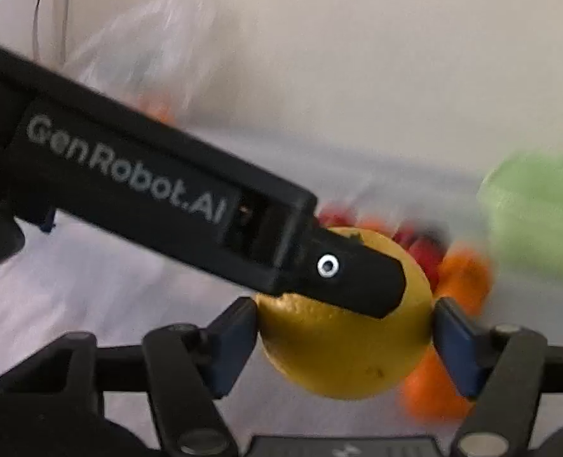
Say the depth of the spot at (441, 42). The estimated depth of the spot at (441, 42) from the camera is 49.3 cm.
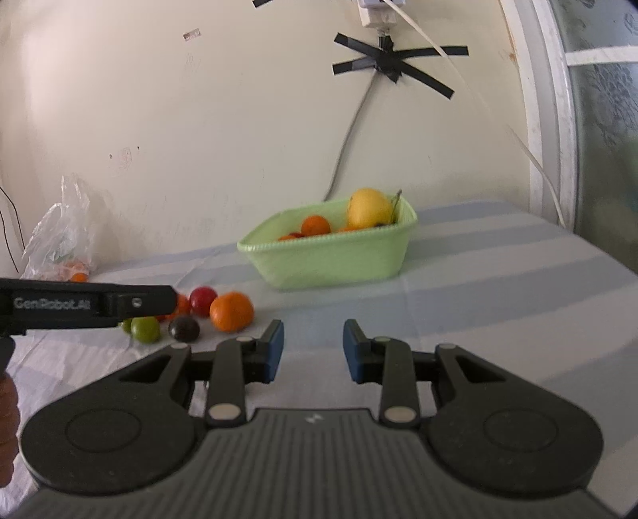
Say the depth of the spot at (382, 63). The estimated depth of the spot at (382, 63) from the camera is 37.3 cm.
